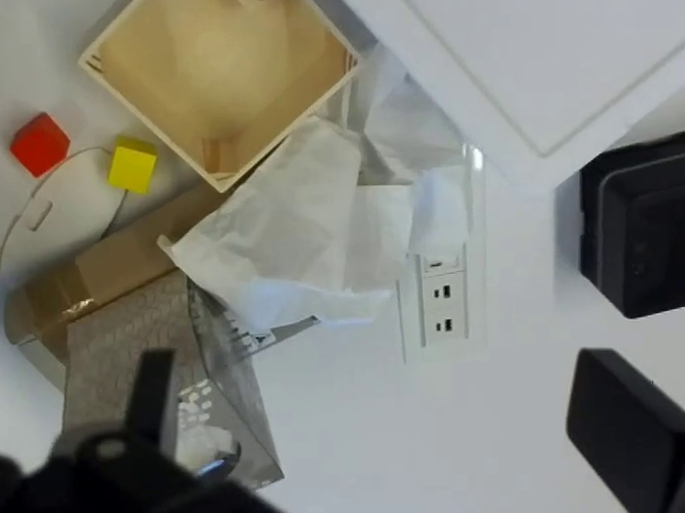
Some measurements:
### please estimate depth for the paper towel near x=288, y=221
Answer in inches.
I'd say 20.3 inches.

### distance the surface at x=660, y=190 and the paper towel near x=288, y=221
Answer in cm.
approx 28.5 centimetres

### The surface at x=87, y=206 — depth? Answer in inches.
Somewhere near 21.6 inches.

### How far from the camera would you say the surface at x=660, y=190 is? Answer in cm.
Roughly 59.4 centimetres from the viewpoint.

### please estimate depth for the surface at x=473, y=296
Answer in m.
Somewhere near 0.686 metres.

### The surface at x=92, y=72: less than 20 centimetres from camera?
Nope

